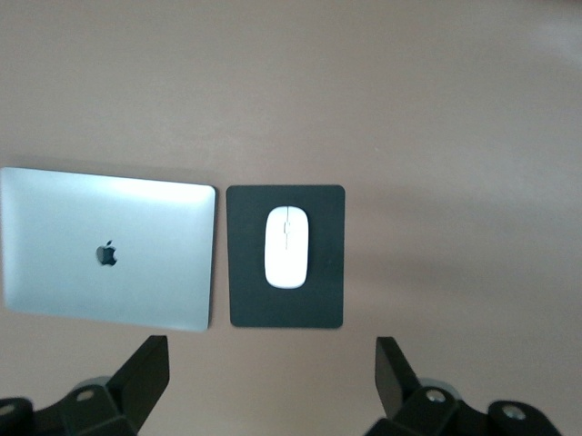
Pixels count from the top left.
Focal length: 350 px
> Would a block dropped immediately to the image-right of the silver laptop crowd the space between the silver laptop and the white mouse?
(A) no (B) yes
(B) yes
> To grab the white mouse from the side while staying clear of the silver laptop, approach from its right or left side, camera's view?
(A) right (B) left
(A) right
